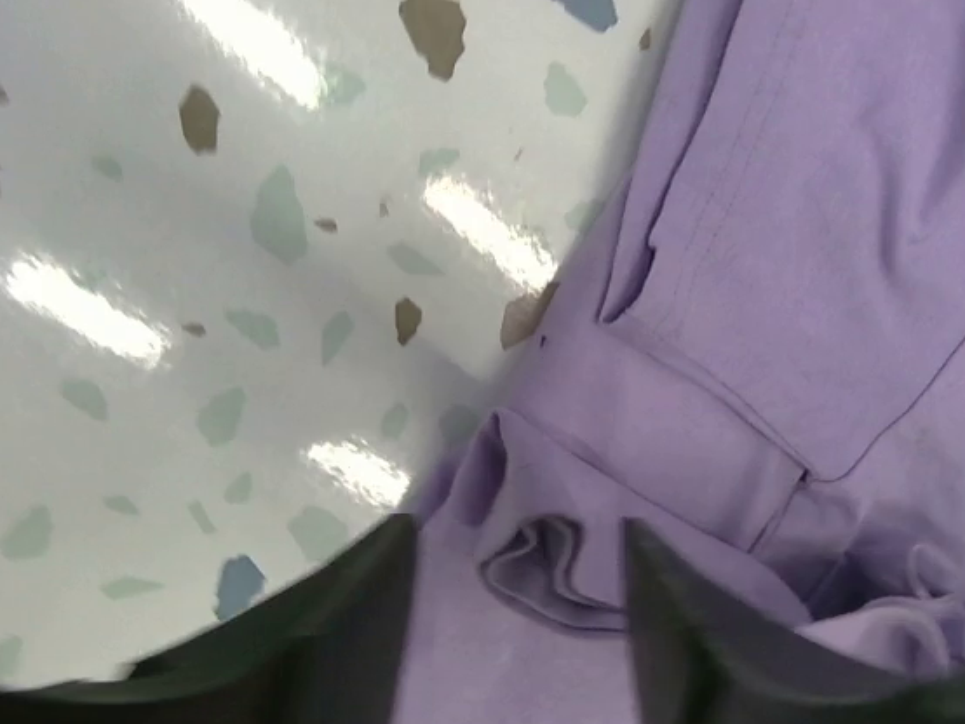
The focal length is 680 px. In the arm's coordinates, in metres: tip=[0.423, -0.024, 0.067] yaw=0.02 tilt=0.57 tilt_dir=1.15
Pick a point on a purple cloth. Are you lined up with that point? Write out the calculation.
Purple cloth: pixel (812, 359)
Going straight down, the gripper lands at: (477, 449)
Gap right in the picture ≈ 0.112 m
Gap up in the picture ≈ 0.018 m
Picture right, in the arm's axes = (cos(yaw), sin(yaw)) = (cos(0.02), sin(0.02)) = (1.000, 0.020)
Picture up, in the arm's axes = (-sin(yaw), cos(yaw)) = (-0.020, 1.000)
Move = gap right × picture right + gap up × picture up = 0.112 × (1.000, 0.020) + 0.018 × (-0.020, 1.000) = (0.112, 0.020) m
Goal = tip + move = (0.423, -0.024) + (0.112, 0.020) = (0.535, -0.004) m
Length of the move = √(0.112² + 0.020²) = 0.114 m
Lined up (within 0.02 m)? 0.114 ≥ 0.02, so no
